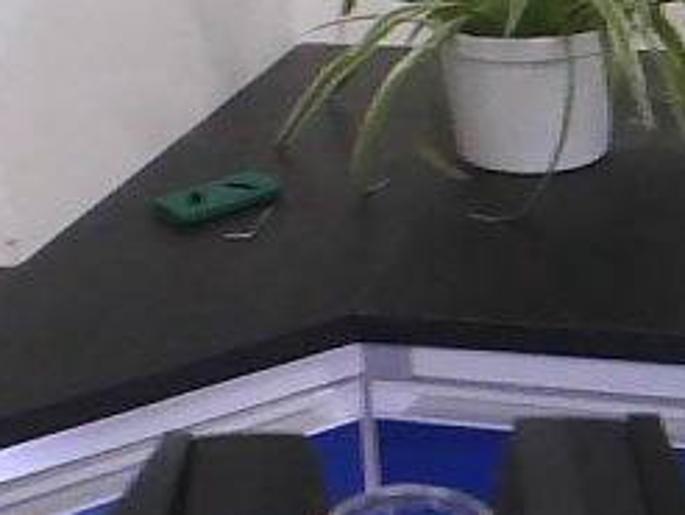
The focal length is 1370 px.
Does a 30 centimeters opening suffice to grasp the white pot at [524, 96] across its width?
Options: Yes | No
Yes

